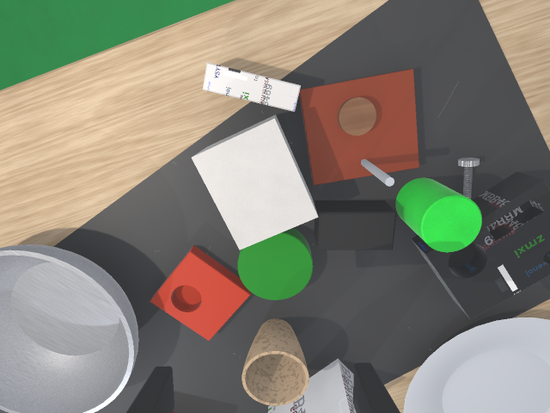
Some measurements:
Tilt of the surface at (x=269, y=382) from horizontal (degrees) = 81
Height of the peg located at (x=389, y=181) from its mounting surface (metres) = 0.065
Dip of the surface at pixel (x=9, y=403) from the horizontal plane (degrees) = 85
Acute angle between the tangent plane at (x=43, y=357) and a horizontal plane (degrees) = 38
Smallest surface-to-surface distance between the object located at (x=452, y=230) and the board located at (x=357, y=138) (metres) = 0.011
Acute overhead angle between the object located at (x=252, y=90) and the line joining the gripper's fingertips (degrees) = 14
